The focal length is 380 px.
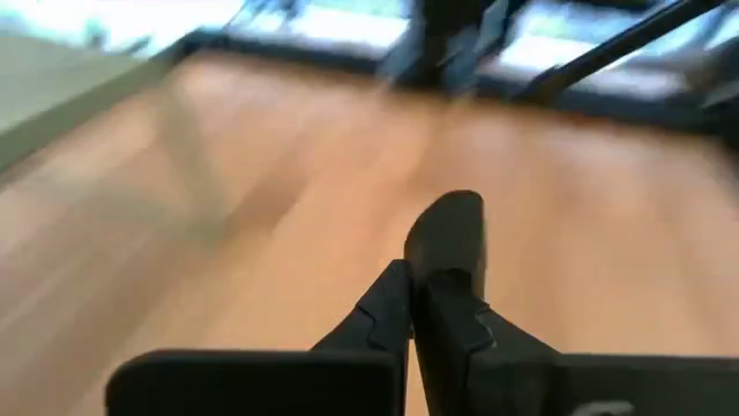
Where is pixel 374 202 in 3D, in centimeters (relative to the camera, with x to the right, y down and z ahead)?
(0.2, -0.8, 35.4)

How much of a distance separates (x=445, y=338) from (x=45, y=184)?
17.07 inches

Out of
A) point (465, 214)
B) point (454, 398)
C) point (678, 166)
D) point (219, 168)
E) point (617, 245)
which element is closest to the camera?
point (454, 398)

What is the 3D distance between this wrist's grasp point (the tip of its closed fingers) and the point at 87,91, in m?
0.18

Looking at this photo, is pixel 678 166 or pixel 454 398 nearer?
pixel 454 398

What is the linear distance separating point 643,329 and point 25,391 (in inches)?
15.97

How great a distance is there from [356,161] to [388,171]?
0.04m

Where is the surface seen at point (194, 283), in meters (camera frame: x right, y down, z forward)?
(-0.135, 0.054, 0.281)

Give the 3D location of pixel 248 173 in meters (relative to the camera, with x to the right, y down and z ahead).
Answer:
(-0.125, -0.038, 0.378)

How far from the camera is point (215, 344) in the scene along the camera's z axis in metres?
0.25

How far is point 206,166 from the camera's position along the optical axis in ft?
1.26

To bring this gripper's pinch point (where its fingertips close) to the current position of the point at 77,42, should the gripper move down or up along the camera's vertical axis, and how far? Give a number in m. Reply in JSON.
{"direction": "up", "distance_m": 0.118}

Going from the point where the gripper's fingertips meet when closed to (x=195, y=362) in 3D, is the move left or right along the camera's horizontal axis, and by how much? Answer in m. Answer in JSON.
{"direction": "left", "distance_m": 0.027}

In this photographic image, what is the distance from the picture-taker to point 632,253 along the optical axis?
1.054 ft

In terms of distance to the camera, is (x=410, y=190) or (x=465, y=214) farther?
(x=410, y=190)

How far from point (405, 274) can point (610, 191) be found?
0.38m

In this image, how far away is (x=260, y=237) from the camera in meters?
0.32

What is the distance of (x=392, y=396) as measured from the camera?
0.119 ft

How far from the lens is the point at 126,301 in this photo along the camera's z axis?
26.7 centimetres

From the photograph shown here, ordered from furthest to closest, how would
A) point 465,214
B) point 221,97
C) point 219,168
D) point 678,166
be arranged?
point 221,97, point 678,166, point 219,168, point 465,214

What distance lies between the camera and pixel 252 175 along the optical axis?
0.38 meters

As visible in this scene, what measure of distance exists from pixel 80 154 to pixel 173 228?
0.563 feet

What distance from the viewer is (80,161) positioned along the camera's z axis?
15.00 inches

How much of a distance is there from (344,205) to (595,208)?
24.3cm

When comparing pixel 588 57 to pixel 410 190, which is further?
pixel 588 57

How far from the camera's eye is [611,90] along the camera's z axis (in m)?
0.50

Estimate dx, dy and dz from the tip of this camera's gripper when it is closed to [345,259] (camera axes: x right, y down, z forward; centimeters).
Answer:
(-3.2, 2.0, 19.4)
